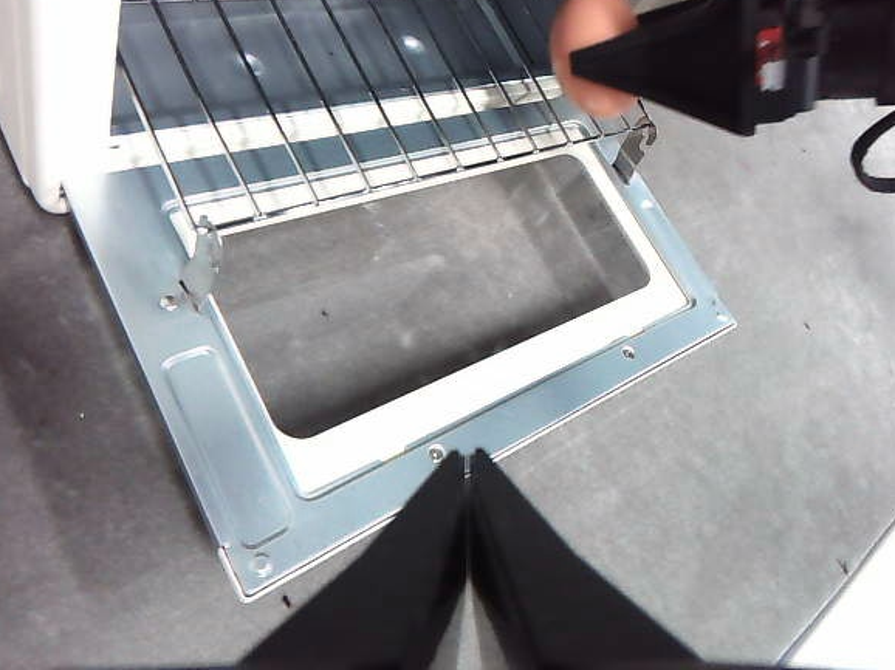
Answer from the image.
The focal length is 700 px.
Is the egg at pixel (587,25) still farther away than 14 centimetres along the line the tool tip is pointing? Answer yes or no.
Yes.
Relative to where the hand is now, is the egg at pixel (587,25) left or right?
right
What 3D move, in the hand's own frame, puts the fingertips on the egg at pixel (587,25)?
Right 5.1 centimetres, up 7.5 centimetres, forward 22.4 centimetres.
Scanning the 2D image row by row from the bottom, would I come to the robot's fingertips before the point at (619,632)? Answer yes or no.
No.
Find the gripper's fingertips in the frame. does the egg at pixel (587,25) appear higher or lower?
Higher.
